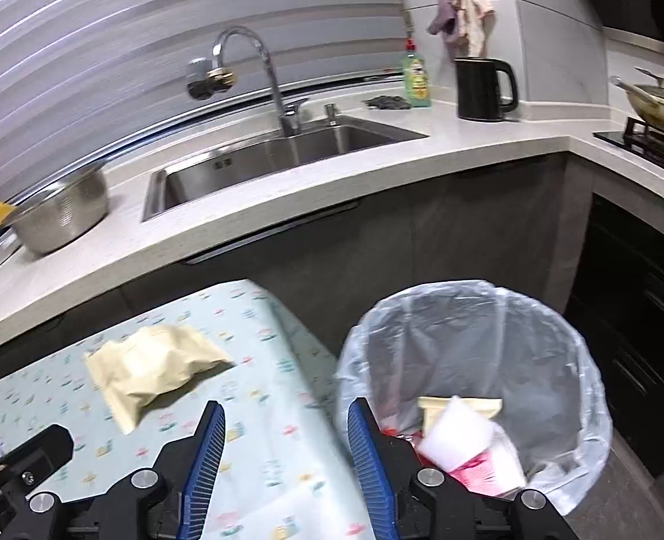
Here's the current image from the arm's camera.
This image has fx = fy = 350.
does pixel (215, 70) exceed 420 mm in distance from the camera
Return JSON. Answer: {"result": true}
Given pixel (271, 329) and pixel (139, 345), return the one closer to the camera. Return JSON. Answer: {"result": "pixel (139, 345)"}
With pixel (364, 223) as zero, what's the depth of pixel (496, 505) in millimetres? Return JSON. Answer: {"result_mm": -532}
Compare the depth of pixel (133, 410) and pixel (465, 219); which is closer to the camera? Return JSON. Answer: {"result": "pixel (133, 410)"}
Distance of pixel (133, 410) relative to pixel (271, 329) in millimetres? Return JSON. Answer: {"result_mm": 164}
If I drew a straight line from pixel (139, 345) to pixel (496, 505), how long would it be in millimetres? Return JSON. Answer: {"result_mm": 313}
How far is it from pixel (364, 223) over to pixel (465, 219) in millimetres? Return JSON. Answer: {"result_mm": 239}
